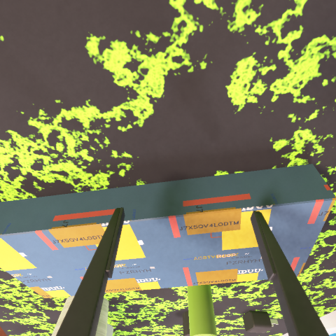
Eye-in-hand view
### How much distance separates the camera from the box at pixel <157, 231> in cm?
It's 15.3cm away.

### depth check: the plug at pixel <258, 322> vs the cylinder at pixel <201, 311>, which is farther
The plug is more distant.

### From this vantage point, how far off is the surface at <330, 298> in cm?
I'd say 32.5cm.

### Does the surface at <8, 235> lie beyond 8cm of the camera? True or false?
true

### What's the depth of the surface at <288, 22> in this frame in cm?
10.1cm.

